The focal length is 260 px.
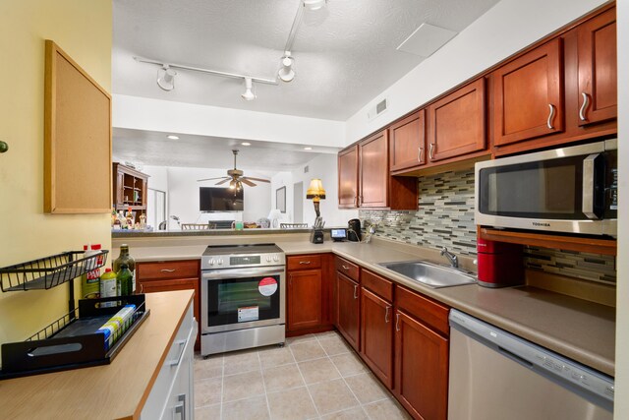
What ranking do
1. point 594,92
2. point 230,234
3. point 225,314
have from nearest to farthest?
point 594,92, point 225,314, point 230,234

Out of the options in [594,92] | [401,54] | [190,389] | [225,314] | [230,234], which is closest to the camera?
[594,92]

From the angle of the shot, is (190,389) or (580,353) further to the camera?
(190,389)

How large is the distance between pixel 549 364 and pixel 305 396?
148cm

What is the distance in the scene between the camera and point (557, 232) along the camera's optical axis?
1048 mm

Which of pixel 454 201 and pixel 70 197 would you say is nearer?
pixel 70 197

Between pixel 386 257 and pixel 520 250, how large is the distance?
0.97m

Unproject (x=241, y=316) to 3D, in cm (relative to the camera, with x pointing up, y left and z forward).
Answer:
(-96, 66, 237)

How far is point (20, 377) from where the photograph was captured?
2.14ft

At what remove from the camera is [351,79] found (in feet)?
7.32

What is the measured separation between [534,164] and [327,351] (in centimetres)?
209

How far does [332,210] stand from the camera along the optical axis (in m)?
4.10

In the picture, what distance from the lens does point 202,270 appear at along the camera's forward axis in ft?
7.46

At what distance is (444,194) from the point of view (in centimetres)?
208

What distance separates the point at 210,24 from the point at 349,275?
2.08 meters

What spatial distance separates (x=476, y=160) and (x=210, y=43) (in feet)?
6.16

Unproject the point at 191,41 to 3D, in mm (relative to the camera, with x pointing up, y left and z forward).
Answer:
(1112, 816, 1738)

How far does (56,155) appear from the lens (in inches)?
35.5

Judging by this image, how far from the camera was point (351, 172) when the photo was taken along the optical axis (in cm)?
302

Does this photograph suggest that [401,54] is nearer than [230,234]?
Yes

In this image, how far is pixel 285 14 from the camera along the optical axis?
150cm

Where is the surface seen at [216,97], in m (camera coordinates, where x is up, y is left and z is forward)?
(1.08, 0.95, 2.54)

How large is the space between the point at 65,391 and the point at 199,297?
177 centimetres
